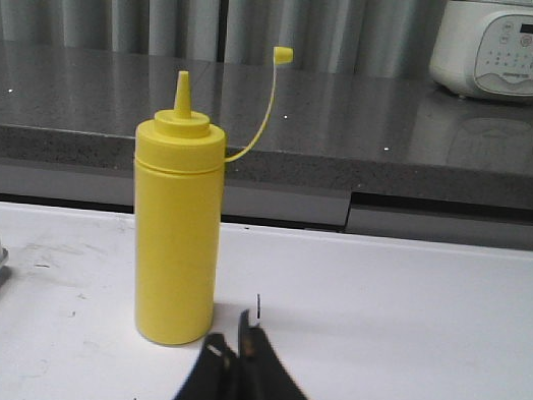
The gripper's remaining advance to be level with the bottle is 21.9 centimetres.
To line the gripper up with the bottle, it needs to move 3.4 centimetres to the left.
